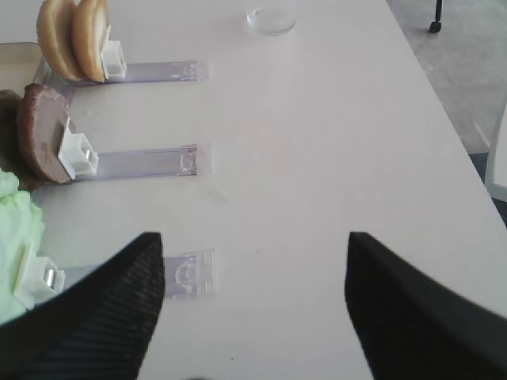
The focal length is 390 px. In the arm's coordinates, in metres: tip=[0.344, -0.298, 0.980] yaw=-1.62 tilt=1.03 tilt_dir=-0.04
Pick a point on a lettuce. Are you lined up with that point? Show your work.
Lettuce: at (16, 229)
Spot straight below the gripper: (255, 372)
Error right in the image: about -0.156 m
Error up in the image: about 0.072 m
Image right, in the arm's axes = (cos(yaw), sin(yaw)) = (cos(-1.62), sin(-1.62)) = (-0.049, -0.999)
Image up, in the arm's axes = (-sin(yaw), cos(yaw)) = (0.999, -0.049)
Move = error right * image right + error up * image up = -0.156 * (-0.049, -0.999) + 0.072 * (0.999, -0.049) = (0.080, 0.152) m
New position = tip + move = (0.344, -0.298) + (0.080, 0.152) = (0.424, -0.146) m
Distance to move = sqrt(0.080^2 + 0.152^2) = 0.172 m
Lined up (within 0.02 m)? 0.172 >= 0.02, so no
